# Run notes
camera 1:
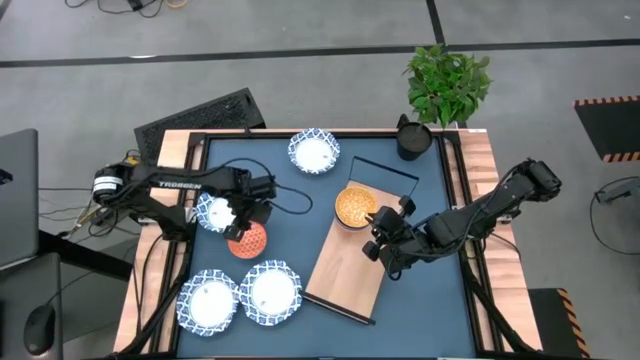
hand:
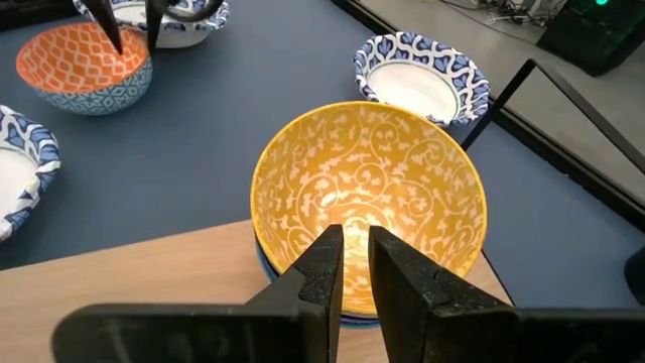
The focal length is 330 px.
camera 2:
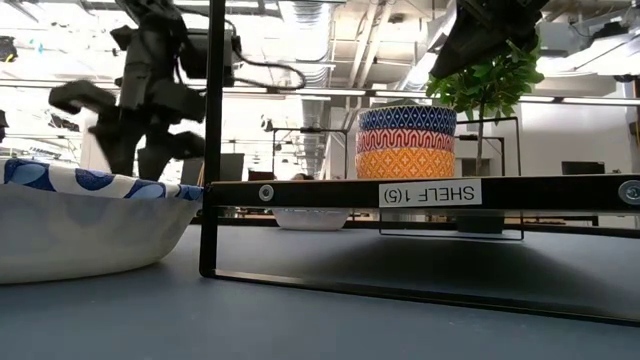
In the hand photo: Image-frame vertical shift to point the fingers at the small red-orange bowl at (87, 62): Up
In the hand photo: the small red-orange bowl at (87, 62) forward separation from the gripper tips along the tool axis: 310 mm
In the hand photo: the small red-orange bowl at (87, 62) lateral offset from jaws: 293 mm to the left
